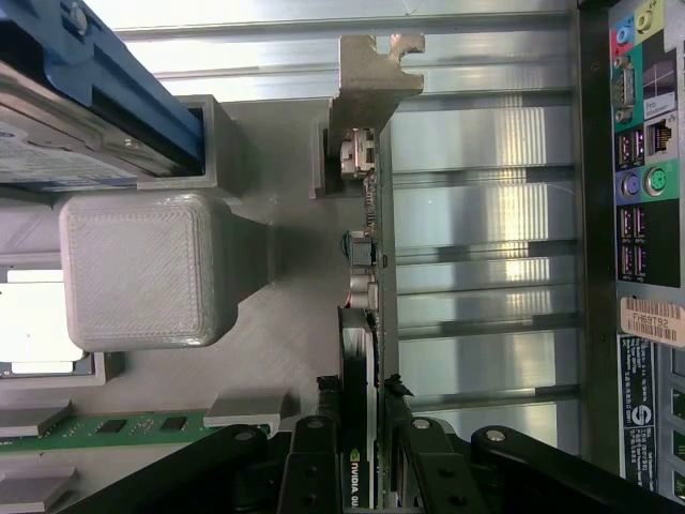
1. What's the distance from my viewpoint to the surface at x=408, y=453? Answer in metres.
0.092
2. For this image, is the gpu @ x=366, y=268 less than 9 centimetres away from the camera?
nope
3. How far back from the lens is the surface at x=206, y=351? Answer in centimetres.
21.7
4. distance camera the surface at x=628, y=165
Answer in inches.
7.7
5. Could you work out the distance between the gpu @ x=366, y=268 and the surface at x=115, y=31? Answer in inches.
7.4
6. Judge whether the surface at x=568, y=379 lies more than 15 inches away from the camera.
nope
